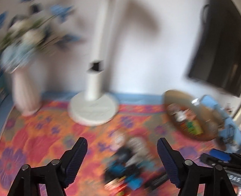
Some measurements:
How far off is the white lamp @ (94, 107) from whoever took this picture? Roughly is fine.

356 mm, roughly.

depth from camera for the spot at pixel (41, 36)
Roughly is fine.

211 mm.

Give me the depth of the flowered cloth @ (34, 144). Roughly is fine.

Its depth is about 211 mm.

